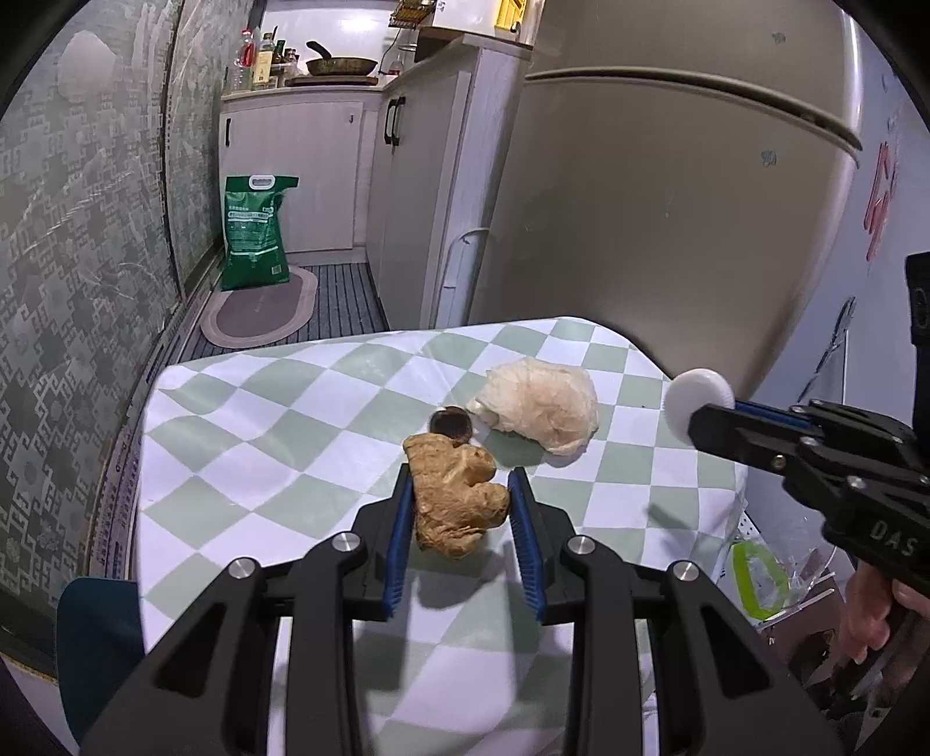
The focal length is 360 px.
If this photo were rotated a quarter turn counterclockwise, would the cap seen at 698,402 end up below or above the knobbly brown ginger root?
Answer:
above
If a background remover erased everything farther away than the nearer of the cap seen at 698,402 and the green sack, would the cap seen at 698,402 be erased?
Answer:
no
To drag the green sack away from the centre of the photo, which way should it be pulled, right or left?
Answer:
left
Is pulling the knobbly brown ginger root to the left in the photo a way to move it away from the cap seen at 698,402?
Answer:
yes
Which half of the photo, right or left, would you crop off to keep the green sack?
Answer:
right
